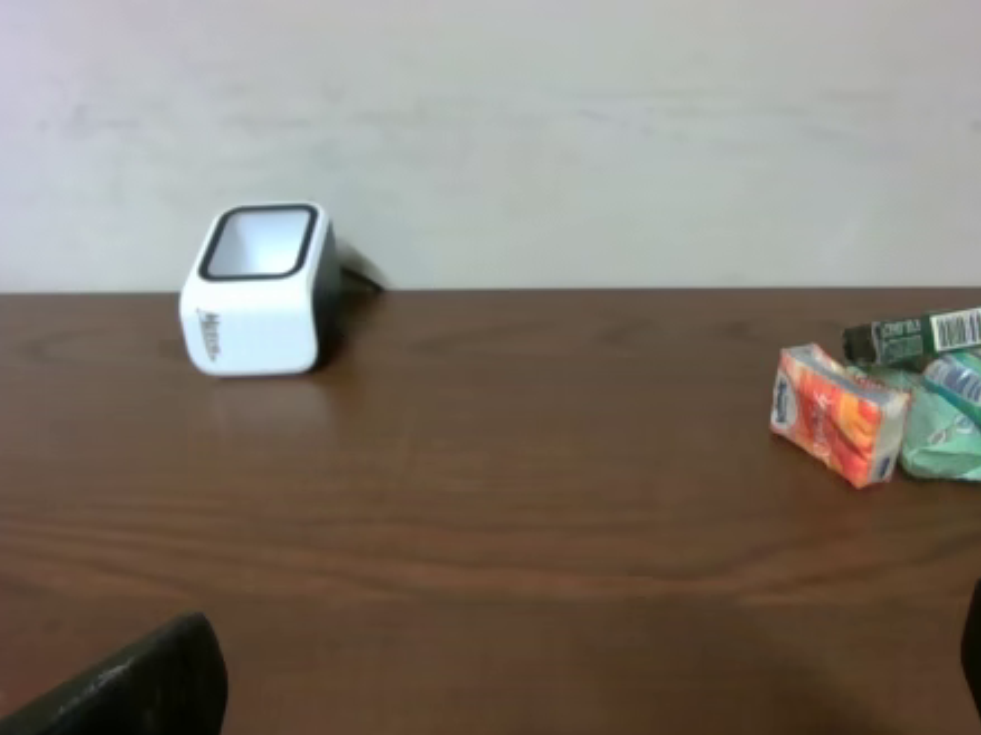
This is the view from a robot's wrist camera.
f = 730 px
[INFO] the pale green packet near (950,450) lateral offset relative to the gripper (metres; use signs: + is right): +0.191
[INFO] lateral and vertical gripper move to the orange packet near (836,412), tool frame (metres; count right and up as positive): (+0.132, -0.088)
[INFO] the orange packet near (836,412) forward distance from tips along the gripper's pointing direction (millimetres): 262
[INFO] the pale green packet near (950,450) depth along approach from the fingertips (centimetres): 25.4
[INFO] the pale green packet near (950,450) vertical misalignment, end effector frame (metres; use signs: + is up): -0.106
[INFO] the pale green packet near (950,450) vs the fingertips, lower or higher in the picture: higher
